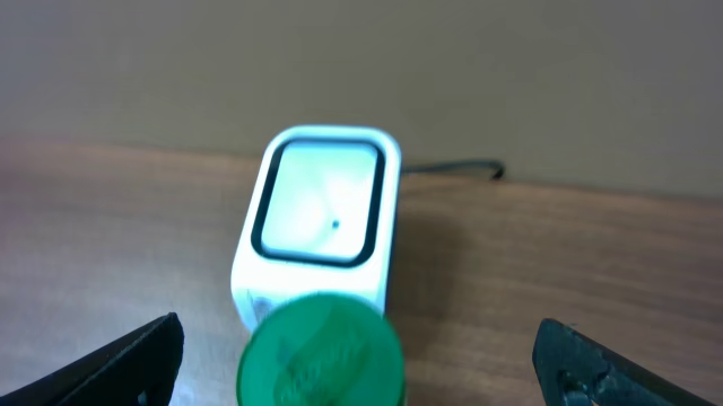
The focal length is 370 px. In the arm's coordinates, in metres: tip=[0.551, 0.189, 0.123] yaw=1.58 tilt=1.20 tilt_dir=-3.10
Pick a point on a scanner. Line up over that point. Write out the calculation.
Scanner: at (319, 214)
Spot straight below the gripper: below the image
Error right in the image ≈ -0.028 m
Error up in the image ≈ 0.102 m
Image right, in the arm's axes = (cos(yaw), sin(yaw)) = (cos(1.58), sin(1.58)) = (-0.009, 1.000)
Image up, in the arm's axes = (-sin(yaw), cos(yaw)) = (-1.000, -0.009)
Move = error right × image right + error up × image up = -0.028 × (-0.009, 1.000) + 0.102 × (-1.000, -0.009) = (-0.102, -0.029) m
Goal = tip + move = (0.551, 0.189) + (-0.102, -0.029) = (0.449, 0.160) m
Distance to move = √((-0.102)² + (-0.029)²) = 0.106 m
Lined up to begin with (within 0.02 m)? 0.106 ≥ 0.02, so no
